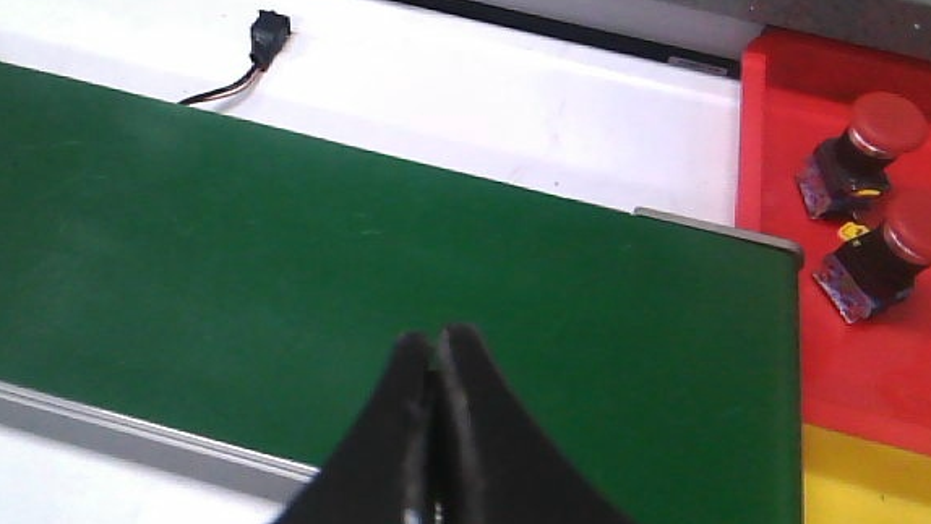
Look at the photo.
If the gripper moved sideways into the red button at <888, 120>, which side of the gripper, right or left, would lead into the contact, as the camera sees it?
right
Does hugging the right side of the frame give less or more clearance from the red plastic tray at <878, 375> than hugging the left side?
less
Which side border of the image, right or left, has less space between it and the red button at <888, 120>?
right
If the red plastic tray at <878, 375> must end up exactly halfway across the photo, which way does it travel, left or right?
left
